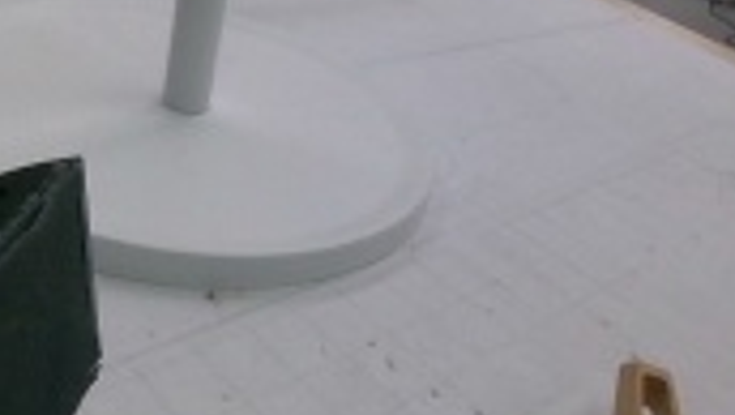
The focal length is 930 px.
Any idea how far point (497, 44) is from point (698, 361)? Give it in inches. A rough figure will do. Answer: That's roughly 11 inches.
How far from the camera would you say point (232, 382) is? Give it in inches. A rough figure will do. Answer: Maybe 10 inches.
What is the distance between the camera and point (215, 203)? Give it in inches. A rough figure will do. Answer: It's 12 inches away.
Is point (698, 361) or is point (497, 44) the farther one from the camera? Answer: That would be point (497, 44).
